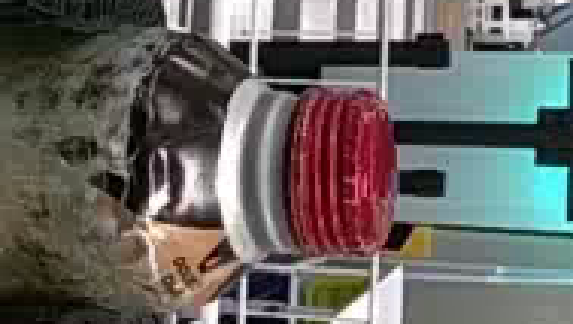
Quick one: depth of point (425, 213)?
207 cm.
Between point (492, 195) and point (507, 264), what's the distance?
23 cm.
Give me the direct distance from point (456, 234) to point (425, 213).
14 cm.
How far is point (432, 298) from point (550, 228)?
43 cm.
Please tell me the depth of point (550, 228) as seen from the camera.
192 cm.
